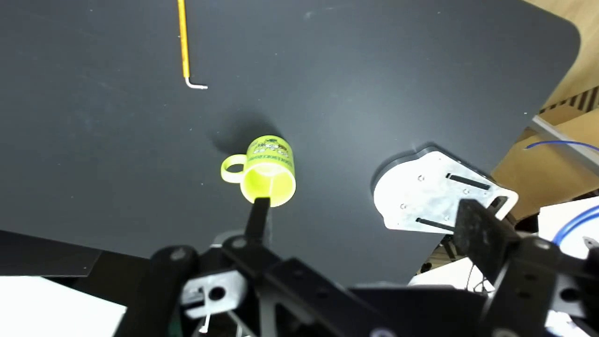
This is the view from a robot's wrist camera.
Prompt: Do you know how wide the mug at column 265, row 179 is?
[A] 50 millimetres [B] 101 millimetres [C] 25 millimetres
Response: B

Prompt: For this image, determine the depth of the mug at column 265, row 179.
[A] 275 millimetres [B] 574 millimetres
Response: B

